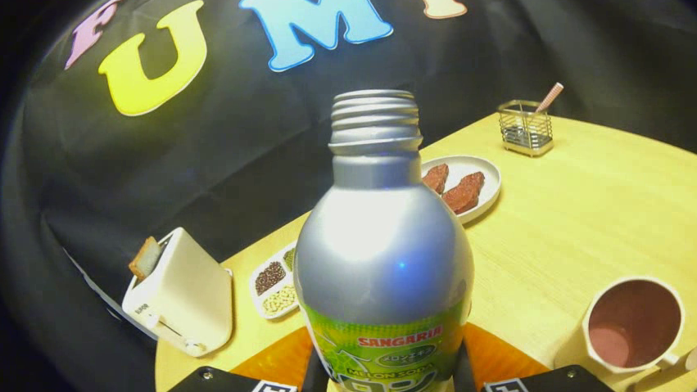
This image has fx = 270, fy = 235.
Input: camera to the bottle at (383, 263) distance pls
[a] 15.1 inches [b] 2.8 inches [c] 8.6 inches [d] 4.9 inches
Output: [b] 2.8 inches
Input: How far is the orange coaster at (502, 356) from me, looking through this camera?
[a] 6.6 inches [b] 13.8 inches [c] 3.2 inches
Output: [c] 3.2 inches
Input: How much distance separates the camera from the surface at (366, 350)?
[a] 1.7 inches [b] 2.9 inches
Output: [b] 2.9 inches
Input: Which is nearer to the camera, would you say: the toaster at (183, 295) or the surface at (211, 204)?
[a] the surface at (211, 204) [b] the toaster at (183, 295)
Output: [b] the toaster at (183, 295)
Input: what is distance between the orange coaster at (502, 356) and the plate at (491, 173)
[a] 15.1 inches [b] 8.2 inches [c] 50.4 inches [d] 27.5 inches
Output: [a] 15.1 inches
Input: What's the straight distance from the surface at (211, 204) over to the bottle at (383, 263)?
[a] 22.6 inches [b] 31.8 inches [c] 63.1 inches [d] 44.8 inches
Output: [a] 22.6 inches
